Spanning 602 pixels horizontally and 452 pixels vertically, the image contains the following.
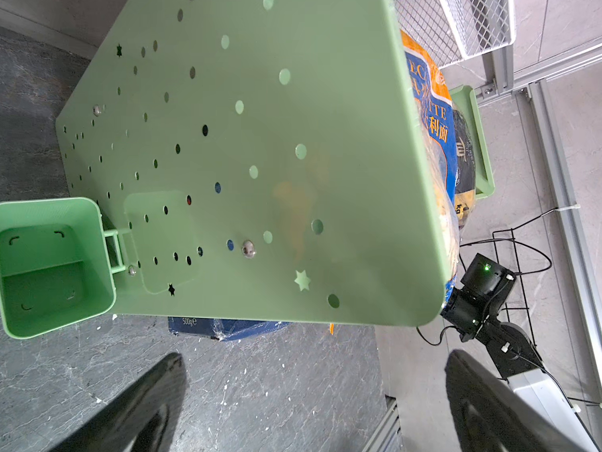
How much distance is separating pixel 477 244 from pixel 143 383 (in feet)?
2.473

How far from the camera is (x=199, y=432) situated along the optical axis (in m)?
0.375

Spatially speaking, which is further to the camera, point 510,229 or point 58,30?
point 510,229

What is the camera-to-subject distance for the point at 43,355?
0.277 meters

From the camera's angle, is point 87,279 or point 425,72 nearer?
point 425,72

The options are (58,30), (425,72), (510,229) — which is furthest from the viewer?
(510,229)

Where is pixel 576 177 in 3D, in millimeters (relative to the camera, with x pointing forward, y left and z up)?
(525, -584, 95)

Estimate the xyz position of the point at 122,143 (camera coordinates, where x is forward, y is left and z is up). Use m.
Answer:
(0.214, 0.138, 0.060)

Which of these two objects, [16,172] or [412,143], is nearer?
[412,143]

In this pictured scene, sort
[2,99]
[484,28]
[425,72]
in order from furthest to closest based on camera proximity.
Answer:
[2,99] > [484,28] > [425,72]

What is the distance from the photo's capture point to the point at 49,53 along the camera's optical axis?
310mm

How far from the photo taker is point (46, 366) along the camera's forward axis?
27.7 cm

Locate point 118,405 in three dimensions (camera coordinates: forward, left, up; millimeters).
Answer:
(72, 46, -42)

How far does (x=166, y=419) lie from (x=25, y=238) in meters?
0.282

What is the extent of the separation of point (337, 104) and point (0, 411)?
367 mm

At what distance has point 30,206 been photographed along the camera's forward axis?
21.7cm

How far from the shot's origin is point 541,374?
37.7cm

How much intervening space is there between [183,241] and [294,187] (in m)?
0.097

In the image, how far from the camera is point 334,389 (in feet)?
1.972

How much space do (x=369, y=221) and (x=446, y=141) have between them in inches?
8.48

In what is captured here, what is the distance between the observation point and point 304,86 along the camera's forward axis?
4.18 inches

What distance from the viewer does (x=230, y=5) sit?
126 millimetres

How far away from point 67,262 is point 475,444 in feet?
1.145
